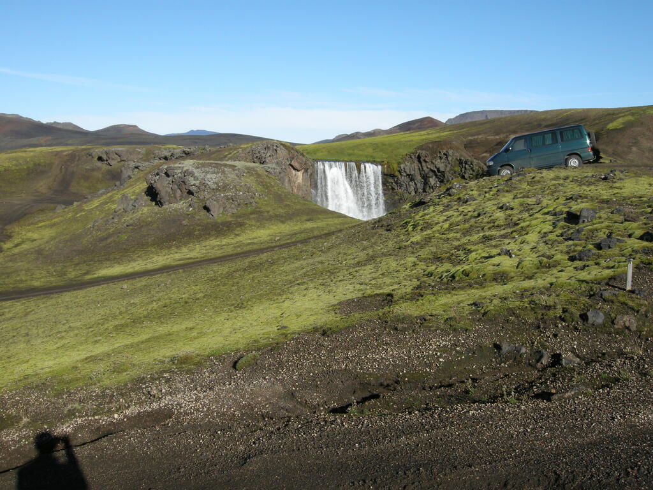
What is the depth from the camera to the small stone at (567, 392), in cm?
440.0
